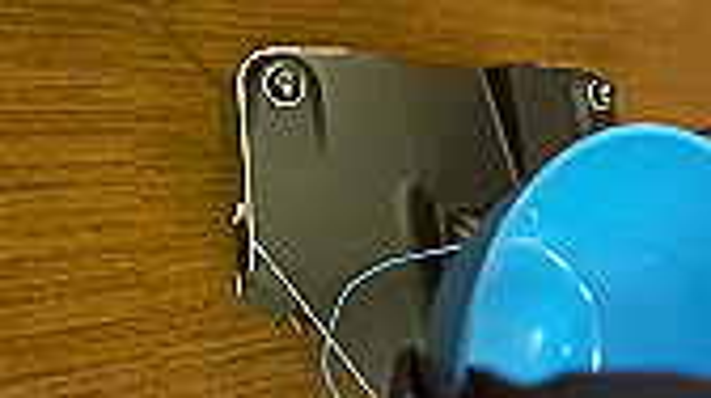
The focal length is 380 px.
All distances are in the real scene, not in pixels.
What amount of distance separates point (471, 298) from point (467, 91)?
56.9 centimetres

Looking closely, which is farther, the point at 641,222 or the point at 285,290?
the point at 285,290

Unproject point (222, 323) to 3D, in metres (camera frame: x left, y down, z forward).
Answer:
(0.247, 0.232, 0.712)

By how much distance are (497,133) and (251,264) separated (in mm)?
435

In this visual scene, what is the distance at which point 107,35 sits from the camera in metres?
0.689

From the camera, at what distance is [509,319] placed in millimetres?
173

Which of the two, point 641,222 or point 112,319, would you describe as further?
point 112,319

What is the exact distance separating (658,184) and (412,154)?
371 mm

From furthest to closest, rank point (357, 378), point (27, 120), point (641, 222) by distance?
1. point (27, 120)
2. point (357, 378)
3. point (641, 222)

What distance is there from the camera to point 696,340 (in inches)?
6.12

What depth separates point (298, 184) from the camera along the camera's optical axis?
18.28 inches

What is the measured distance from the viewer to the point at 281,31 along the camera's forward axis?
2.532ft

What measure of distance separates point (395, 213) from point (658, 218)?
338mm

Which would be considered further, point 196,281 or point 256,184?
point 196,281

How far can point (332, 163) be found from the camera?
1.582 feet

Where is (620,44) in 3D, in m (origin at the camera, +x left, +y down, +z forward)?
(-0.690, -0.404, 1.000)

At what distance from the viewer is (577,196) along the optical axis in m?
0.160

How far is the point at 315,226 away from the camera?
45.9cm

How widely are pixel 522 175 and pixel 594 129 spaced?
17.4 centimetres

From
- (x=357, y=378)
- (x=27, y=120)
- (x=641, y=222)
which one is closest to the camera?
(x=641, y=222)

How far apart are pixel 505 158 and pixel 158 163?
603mm

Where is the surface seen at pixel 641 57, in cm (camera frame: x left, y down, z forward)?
(-76.2, -37.9, 102.3)

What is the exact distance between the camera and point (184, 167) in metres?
0.709
